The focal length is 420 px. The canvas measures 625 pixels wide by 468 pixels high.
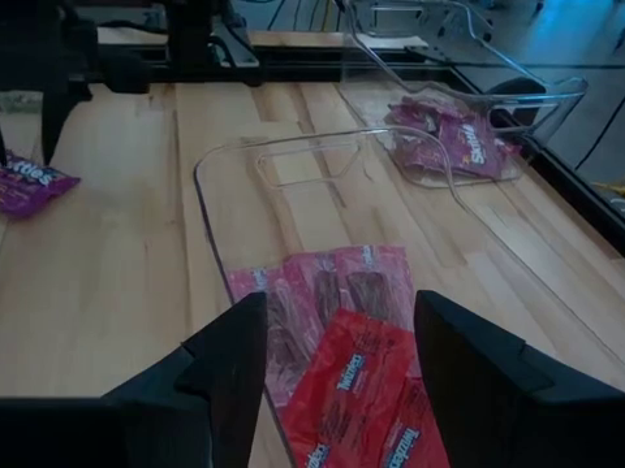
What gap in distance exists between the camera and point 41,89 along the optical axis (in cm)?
27.4

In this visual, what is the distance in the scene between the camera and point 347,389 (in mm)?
245

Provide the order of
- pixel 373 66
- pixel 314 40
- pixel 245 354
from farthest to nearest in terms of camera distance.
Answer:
pixel 314 40, pixel 373 66, pixel 245 354

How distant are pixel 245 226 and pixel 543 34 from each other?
4.086 m

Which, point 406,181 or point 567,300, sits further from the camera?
point 406,181

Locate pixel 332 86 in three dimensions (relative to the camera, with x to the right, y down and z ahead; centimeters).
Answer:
(2.6, -19.8, 57.3)

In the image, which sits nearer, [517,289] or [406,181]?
[517,289]

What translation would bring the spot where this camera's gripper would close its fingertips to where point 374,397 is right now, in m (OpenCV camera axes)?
(0.030, 0.074, 0.133)

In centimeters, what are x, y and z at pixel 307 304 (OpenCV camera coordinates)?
(-0.4, 5.0, 29.9)

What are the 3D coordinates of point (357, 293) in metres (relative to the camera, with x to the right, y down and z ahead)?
(0.031, 0.042, 0.303)

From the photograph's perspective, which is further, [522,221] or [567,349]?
[522,221]

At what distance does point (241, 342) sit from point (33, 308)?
0.265m

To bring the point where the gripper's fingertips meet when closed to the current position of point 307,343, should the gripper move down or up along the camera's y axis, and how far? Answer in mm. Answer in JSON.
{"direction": "down", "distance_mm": 53}

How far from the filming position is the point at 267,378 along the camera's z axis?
0.262m

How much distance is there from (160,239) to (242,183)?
0.100 meters

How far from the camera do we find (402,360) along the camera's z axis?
0.261m

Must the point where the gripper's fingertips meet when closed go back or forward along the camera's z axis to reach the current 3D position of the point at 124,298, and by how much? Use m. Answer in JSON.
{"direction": "forward", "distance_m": 0.181}

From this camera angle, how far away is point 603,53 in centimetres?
338.2

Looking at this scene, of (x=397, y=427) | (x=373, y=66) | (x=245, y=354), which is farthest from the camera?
(x=373, y=66)

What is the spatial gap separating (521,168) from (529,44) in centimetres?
352.0

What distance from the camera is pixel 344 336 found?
0.893ft

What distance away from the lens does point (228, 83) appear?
0.541 metres

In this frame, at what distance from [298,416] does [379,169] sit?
28.2 cm

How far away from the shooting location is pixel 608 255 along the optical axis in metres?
0.398

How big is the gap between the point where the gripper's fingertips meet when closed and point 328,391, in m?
0.153

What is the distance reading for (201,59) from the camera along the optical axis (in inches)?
20.55

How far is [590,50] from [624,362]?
156.62 inches
